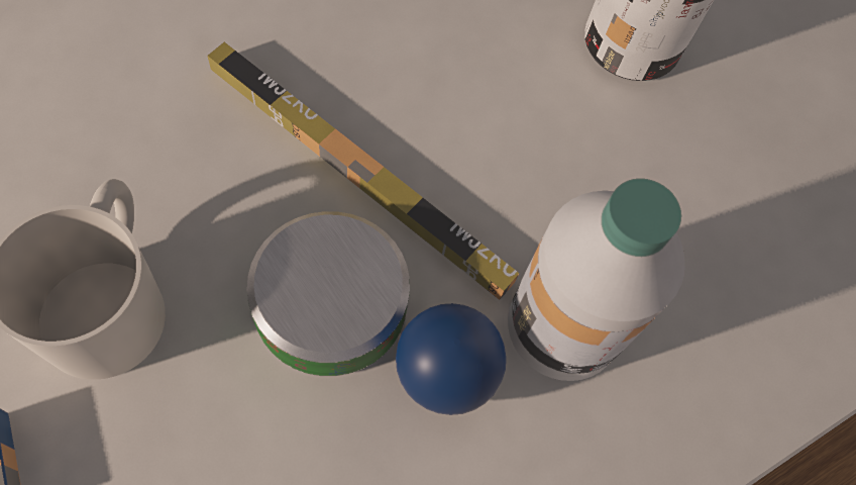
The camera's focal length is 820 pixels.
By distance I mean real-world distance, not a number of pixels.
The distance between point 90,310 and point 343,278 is 0.139 m.
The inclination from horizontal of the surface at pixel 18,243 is 88 degrees.
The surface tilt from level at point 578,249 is 56 degrees.
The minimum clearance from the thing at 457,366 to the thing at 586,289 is 0.013 m.
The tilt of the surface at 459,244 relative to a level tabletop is 0 degrees.
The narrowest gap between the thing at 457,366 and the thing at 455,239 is 0.027 m.
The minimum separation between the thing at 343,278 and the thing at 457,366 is 0.004 m.
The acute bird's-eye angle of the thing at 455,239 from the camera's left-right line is 40 degrees.
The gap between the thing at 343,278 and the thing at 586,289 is 0.057 m.
